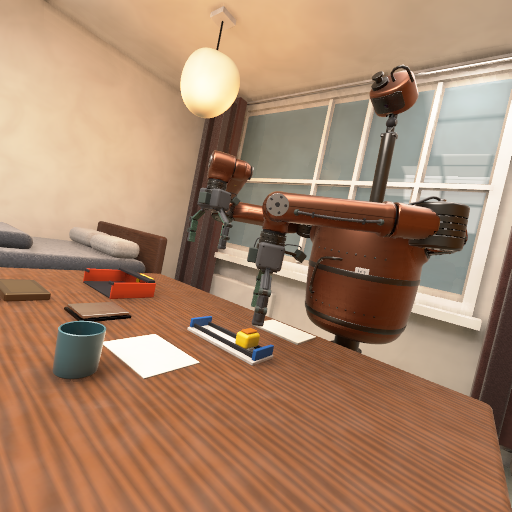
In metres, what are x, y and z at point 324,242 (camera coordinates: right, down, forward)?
(0.251, -0.049, 1.032)

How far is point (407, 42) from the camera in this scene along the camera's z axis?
2.051 metres

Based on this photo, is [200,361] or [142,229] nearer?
[200,361]

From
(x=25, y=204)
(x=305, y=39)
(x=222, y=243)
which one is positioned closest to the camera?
(x=222, y=243)

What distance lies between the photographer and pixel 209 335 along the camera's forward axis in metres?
0.742

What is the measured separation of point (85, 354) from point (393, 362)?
2.357m

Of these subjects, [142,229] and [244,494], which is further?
[142,229]

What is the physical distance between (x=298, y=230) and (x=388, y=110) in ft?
1.806

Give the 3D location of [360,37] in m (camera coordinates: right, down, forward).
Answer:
(0.776, -1.622, 2.093)

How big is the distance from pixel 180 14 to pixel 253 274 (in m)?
2.382

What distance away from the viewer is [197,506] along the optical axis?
0.288 metres

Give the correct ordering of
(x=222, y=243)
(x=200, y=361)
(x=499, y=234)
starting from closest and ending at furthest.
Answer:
(x=200, y=361) → (x=222, y=243) → (x=499, y=234)

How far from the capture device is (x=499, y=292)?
1700mm

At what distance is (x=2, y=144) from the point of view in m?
2.358

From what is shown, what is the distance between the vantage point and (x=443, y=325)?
81.45 inches

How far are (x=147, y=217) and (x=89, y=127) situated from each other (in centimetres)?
110.0

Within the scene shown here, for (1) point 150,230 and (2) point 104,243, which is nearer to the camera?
(2) point 104,243

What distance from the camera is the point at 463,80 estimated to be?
2123 mm

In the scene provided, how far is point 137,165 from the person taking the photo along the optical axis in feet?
10.743

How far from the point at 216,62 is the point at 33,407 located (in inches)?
88.45

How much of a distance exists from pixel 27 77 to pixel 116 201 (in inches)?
49.08

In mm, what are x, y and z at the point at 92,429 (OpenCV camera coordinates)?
(-209, 221, 360)

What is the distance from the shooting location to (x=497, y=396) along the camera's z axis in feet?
5.302
